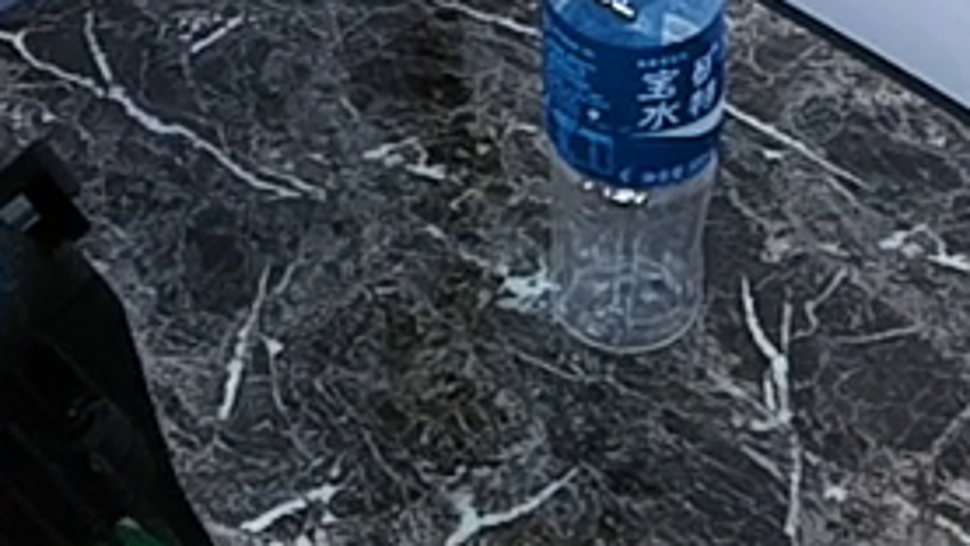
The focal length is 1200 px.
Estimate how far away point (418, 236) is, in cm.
54.5
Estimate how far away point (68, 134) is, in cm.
60.7
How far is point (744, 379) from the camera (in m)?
0.48
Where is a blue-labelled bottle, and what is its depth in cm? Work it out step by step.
Pixel: (628, 103)
Endpoints: (544, 98), (726, 98)
Apparent size = 726 - 544 = 182 px
Actual size ~ 6.3 cm
Depth = focal length * actual size / apparent size = 1200 * 6.3 / 182 = 41.5 cm
